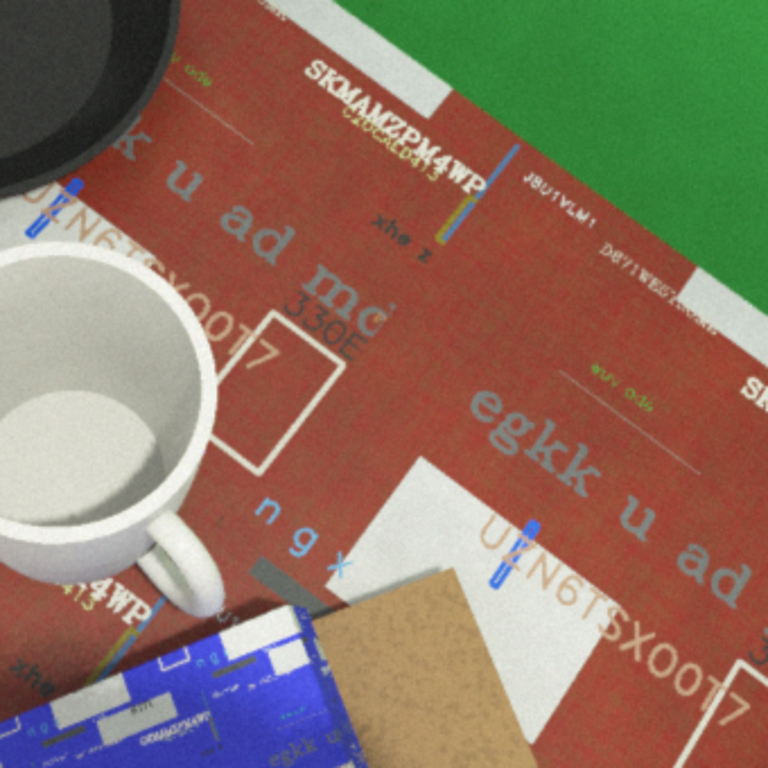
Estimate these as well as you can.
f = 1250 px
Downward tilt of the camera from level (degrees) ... 68
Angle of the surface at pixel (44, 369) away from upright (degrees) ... 5
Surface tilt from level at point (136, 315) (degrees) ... 88
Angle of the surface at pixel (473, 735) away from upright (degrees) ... 90
